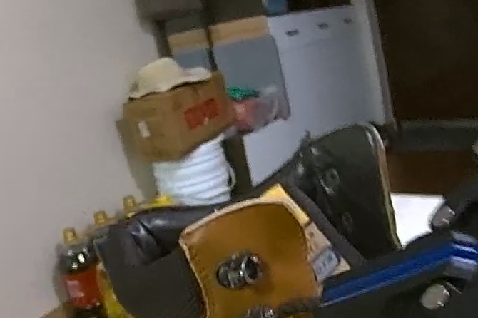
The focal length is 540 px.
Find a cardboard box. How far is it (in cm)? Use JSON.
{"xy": [167, 124], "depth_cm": 215.5}
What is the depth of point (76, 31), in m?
2.09
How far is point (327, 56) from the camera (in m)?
3.01
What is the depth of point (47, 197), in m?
2.04
